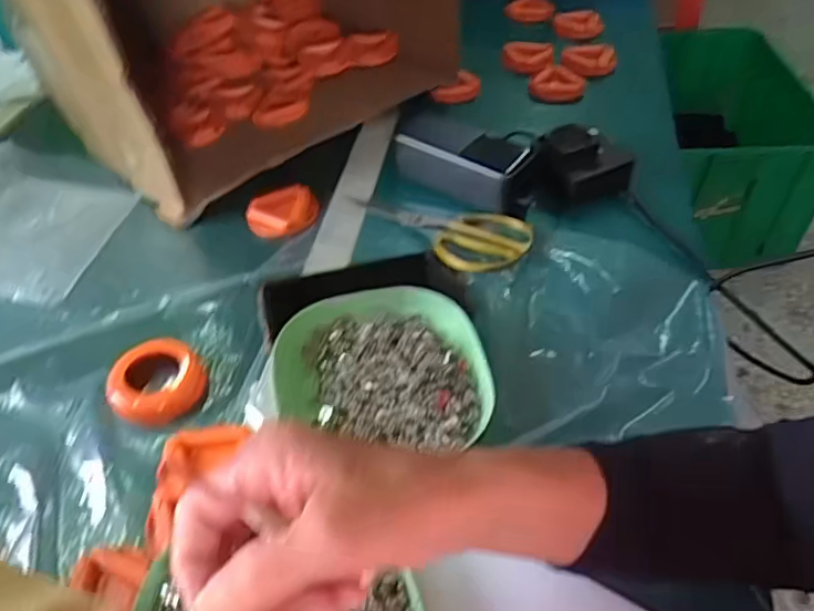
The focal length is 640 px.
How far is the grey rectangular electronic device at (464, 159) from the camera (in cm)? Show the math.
Edges: (394, 139), (532, 186)
True size ≈ 13.6 cm
Size in pixels = √((532 - 394)² + (186 - 139)²) = 146 px
Depth = focal length × true size / size in pixels = 640 × 13.6 / 146 = 59.6 cm
